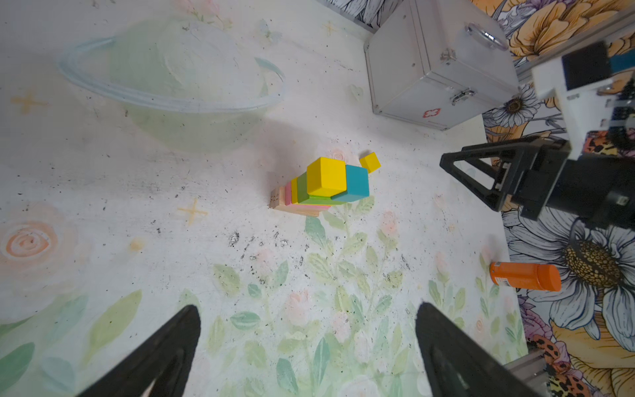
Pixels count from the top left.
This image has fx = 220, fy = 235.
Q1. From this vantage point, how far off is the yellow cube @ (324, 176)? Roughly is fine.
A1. about 22 cm

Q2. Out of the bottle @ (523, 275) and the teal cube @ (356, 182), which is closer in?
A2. the teal cube

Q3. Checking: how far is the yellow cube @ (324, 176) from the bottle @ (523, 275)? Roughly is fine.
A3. about 57 cm

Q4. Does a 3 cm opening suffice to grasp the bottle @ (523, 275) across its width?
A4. no

